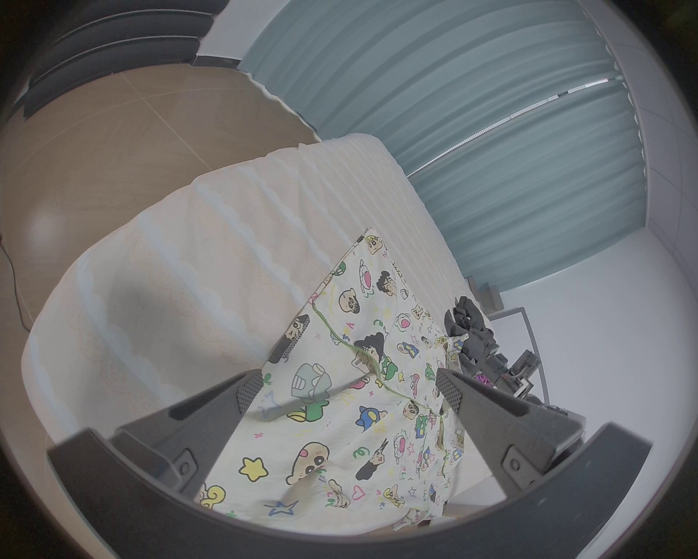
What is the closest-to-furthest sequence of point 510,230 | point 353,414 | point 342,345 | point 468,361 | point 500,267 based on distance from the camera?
1. point 353,414
2. point 342,345
3. point 468,361
4. point 510,230
5. point 500,267

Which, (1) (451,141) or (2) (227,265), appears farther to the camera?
(1) (451,141)

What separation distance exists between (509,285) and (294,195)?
7.859ft

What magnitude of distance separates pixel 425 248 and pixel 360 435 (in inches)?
27.40

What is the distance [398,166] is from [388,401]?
1.223 meters

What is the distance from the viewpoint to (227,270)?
15.7 centimetres

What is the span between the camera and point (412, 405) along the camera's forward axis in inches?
11.07

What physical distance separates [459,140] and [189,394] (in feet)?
5.405

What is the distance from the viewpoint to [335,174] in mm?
389

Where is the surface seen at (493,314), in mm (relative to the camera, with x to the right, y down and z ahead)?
(1531, 368, 1668)

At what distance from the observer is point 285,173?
268 mm

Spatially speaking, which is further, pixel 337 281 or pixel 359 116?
pixel 359 116

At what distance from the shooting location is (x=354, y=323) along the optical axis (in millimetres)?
256

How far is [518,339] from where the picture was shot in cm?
131.9

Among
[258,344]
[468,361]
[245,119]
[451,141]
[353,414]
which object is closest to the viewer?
[258,344]

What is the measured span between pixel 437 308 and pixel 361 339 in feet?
1.446

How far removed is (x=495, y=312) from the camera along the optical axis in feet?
5.460

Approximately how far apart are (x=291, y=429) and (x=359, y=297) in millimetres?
203

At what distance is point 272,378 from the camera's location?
0.150 metres

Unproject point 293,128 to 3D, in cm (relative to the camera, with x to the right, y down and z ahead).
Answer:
(-39.9, -109.9, 111.3)

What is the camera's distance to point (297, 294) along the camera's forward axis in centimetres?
21.0

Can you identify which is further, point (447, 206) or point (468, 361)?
point (447, 206)

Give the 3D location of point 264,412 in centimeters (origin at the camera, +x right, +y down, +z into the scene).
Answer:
(-7.0, 11.1, 13.0)
